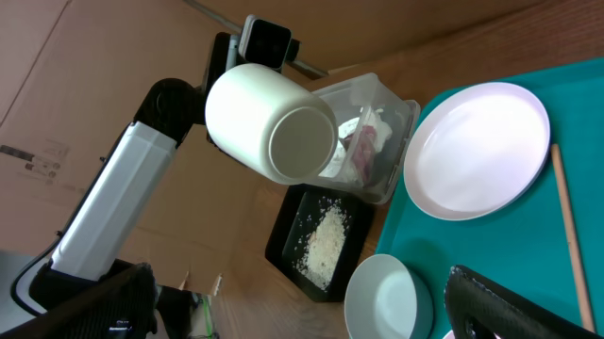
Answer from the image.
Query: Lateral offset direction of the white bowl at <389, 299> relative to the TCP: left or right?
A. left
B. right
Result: B.
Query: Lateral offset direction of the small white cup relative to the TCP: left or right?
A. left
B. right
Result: A.
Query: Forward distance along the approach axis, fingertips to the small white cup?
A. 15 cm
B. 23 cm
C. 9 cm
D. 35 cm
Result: C.
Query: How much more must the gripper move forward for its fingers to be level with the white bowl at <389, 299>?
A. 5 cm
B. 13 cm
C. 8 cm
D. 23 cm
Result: D.
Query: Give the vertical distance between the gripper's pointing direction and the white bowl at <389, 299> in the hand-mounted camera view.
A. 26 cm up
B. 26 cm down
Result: B.
